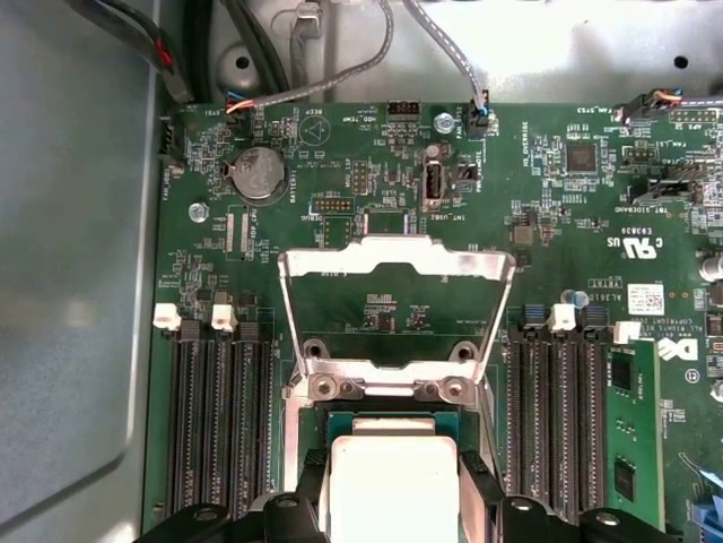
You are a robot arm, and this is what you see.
Q: closer one? the spot at (473, 295) / the cpu cover at (395, 251)
(A) the cpu cover at (395, 251)
(B) the spot at (473, 295)
A: (A)
Q: Between the spot at (103, 243) and the spot at (182, 69), which is nearer the lens?
(A) the spot at (182, 69)
(B) the spot at (103, 243)
A: (B)
Q: Depth estimate for the spot at (576, 317), please.
(A) 7.7 cm
(B) 15.2 cm
A: (B)
Q: i need the depth for the spot at (48, 41)
(A) 16.7 cm
(B) 11.9 cm
(C) 6.0 cm
(D) 8.4 cm
A: (B)
Q: what is distance of the spot at (525, 479) to the camera
(A) 23.5 cm
(B) 15.8 cm
(C) 52.3 cm
(D) 35.1 cm
A: (B)
Q: How far off is the spot at (473, 295) from the cpu cover at (395, 251)?
(A) 4.6 cm
(B) 6.5 cm
A: (B)
Q: Tell me the distance between the camera and the spot at (142, 36).
(A) 14.2 cm
(B) 9.7 cm
(C) 20.9 cm
(D) 6.6 cm
A: (A)
Q: I need the actual distance from the spot at (182, 69) to the spot at (576, 317), not the on-screen one.
(A) 82.1 cm
(B) 179.1 cm
(C) 37.7 cm
(D) 17.3 cm
A: (D)
